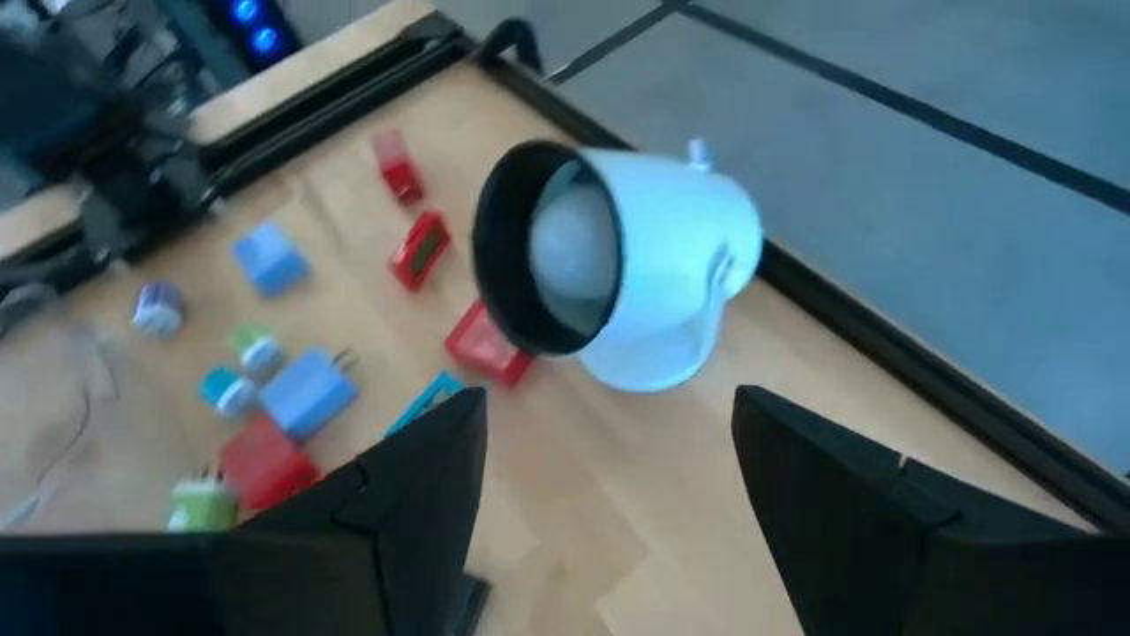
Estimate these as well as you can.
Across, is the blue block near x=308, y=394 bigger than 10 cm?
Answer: no
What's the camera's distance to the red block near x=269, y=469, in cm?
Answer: roughly 38.8 cm
